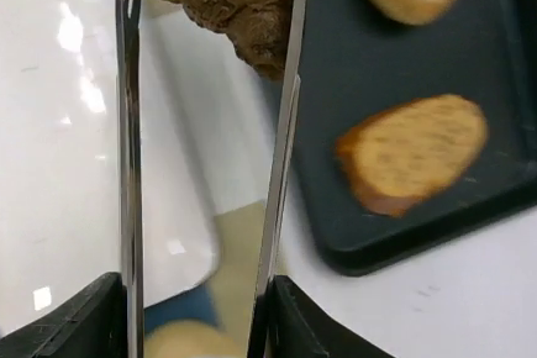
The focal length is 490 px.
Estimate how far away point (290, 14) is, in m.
0.168
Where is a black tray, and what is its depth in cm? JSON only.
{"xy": [367, 64], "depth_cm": 36.5}
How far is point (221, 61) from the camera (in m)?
0.330
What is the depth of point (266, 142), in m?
0.347
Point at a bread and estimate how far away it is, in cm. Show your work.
Position in the image: (407, 152)
Edges: (351, 186), (481, 110)
Size in pixels = sqrt((481 - 351)**2 + (186 - 110)**2) = 151 px
True size ~ 11.6 cm
Depth = focal length * true size / size in pixels = 490 * 11.6 / 151 = 37.6 cm
